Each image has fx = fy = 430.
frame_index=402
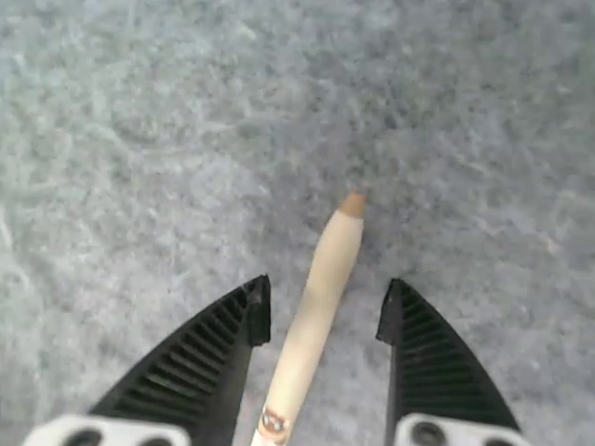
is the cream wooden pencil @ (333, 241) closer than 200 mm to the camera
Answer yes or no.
Yes.

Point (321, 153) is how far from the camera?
The estimated depth of point (321, 153) from the camera is 120 mm.

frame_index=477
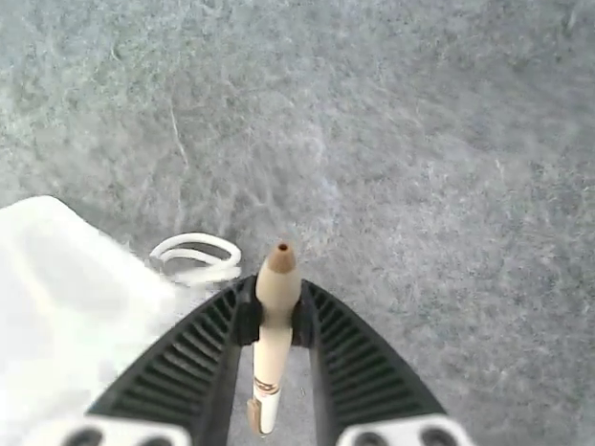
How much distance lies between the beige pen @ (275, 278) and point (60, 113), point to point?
Taking depth into account, the beige pen @ (275, 278) and point (60, 113) are 284 mm apart.

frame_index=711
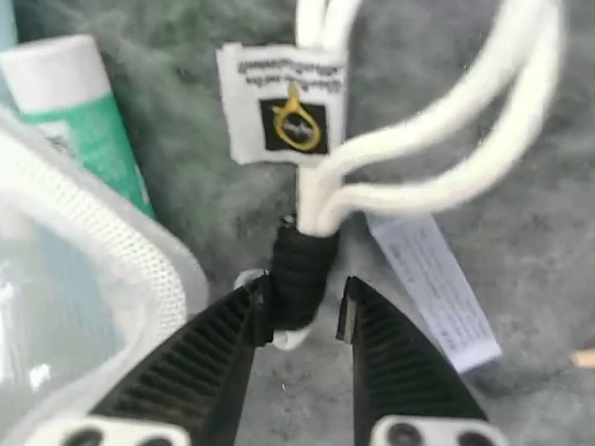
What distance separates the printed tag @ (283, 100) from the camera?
In camera coordinates, the printed tag @ (283, 100) has a depth of 112 mm.

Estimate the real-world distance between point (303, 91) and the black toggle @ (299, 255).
The distance separating point (303, 91) and the black toggle @ (299, 255) is roughly 43 mm.

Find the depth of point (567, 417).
The distance between the lens and point (567, 417) is 167 mm.

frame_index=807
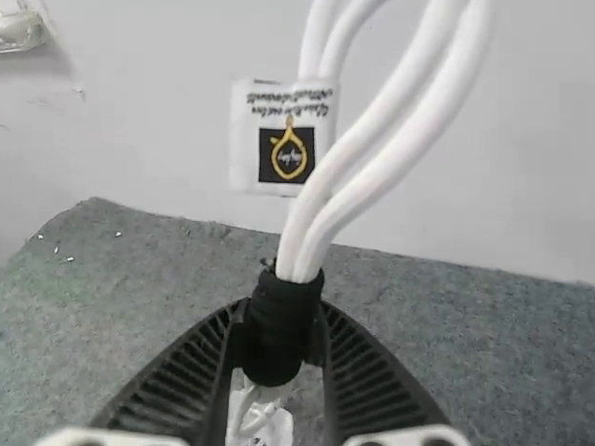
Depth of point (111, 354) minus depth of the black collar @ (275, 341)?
In this image, point (111, 354) is behind the black collar @ (275, 341) by roughly 338 mm.

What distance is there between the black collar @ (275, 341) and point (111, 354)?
The vector from the black collar @ (275, 341) to point (111, 354) has a length of 401 mm.

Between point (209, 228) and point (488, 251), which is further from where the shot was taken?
Of point (488, 251) and point (209, 228), the one sitting further away is point (209, 228).

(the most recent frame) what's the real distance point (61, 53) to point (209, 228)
The direct distance between point (61, 53) and point (209, 228) works out to 269 mm.

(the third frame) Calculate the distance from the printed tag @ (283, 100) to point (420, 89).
In the real scene, the printed tag @ (283, 100) and point (420, 89) are separated by 35 mm, point to point.

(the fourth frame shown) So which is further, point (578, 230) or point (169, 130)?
Comparing point (169, 130) and point (578, 230), the more distant object is point (169, 130).

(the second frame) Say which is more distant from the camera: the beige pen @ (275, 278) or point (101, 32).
Comparing point (101, 32) and the beige pen @ (275, 278), the more distant object is point (101, 32).

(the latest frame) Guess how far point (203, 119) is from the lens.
The range from the camera to point (203, 119) is 476 mm.

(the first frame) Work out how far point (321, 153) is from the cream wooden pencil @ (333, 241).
The vector from point (321, 153) to the cream wooden pencil @ (333, 241) has a length of 25 mm.

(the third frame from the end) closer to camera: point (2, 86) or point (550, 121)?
Of point (2, 86) and point (550, 121), the one in front from the camera's view is point (550, 121).

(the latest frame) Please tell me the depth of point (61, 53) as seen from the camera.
Point (61, 53) lies at roughly 503 mm from the camera.

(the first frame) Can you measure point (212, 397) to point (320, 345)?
The real-world distance between point (212, 397) and point (320, 345) is approximately 46 mm.

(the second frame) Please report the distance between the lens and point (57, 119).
Looking through the camera, point (57, 119) is about 325 mm away.

